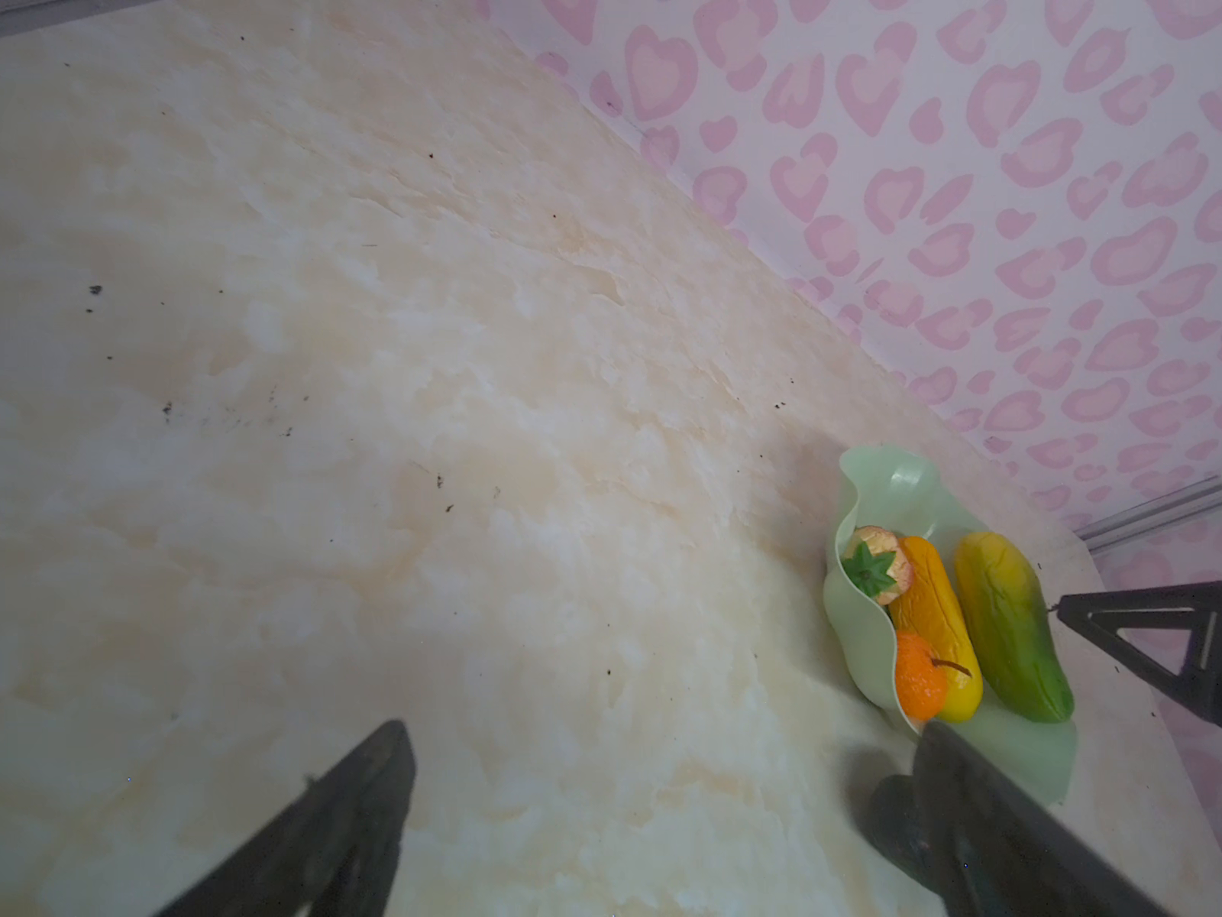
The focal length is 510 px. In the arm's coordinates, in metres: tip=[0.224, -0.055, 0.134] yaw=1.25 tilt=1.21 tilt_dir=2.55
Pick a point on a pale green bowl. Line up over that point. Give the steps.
Pale green bowl: pixel (893, 494)
Spot straight below the gripper: (438, 816)
Error right in the picture ≈ 0.283 m
Error up in the picture ≈ 0.205 m
Picture right, in the arm's axes = (cos(yaw), sin(yaw)) = (cos(1.25), sin(1.25)) = (0.315, 0.949)
Picture up, in the arm's axes = (-sin(yaw), cos(yaw)) = (-0.949, 0.315)
Move = error right * picture right + error up * picture up = 0.283 * (0.315, 0.949) + 0.205 * (-0.949, 0.315) = (-0.105, 0.333) m
Goal = tip + move = (0.224, -0.055) + (-0.105, 0.333) = (0.119, 0.278) m
Distance to move = sqrt((-0.105)^2 + 0.333^2) = 0.349 m
Lined up already (within 0.02 m)? 0.349 >= 0.02, so no
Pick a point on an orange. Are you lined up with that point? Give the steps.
Orange: pixel (919, 676)
Spot straight below the gripper: (438, 816)
Error right in the picture ≈ 0.251 m
Error up in the picture ≈ 0.072 m
Picture right, in the arm's axes = (cos(yaw), sin(yaw)) = (cos(1.25), sin(1.25)) = (0.315, 0.949)
Picture up, in the arm's axes = (-sin(yaw), cos(yaw)) = (-0.949, 0.315)
Move = error right * picture right + error up * picture up = 0.251 * (0.315, 0.949) + 0.072 * (-0.949, 0.315) = (0.011, 0.261) m
Goal = tip + move = (0.224, -0.055) + (0.011, 0.261) = (0.235, 0.206) m
Distance to move = sqrt(0.011^2 + 0.261^2) = 0.261 m
Lined up (within 0.02 m)? 0.261 >= 0.02, so no
